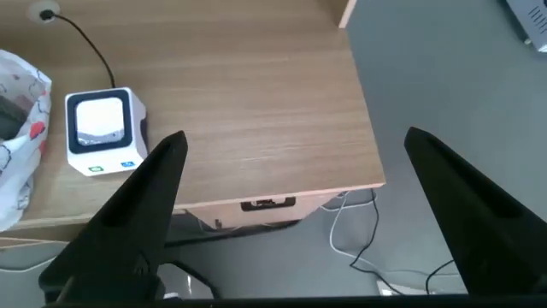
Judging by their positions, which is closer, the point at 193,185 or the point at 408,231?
the point at 193,185

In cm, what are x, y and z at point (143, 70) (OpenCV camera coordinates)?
(-23.5, -14.7, 51.2)

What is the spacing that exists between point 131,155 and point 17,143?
0.508 ft

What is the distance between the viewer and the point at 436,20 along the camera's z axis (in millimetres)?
1654

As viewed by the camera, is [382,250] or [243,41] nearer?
[243,41]

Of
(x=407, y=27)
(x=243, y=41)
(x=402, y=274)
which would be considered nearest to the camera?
(x=243, y=41)

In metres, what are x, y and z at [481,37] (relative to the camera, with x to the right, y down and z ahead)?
(1.212, -0.663, 1.638)

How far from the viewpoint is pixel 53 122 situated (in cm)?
46.3

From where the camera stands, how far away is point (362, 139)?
511 millimetres

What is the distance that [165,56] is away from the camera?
527 millimetres

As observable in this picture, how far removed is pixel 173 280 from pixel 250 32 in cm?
88.3

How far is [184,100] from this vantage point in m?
0.50

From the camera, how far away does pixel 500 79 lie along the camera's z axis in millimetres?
1537

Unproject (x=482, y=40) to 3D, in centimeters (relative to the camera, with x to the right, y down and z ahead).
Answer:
(121.1, -64.1, 163.0)

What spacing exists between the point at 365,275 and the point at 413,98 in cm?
89.4

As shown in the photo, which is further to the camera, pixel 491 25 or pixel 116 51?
pixel 491 25

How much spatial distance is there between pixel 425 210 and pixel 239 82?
1.09m

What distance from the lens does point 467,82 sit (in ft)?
4.95

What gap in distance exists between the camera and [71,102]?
16.20 inches

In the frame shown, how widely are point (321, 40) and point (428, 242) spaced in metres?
1.03

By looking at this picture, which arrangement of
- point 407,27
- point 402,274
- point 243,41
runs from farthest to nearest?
point 407,27 → point 402,274 → point 243,41

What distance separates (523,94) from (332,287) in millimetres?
1456

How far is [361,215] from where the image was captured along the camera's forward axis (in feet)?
3.94
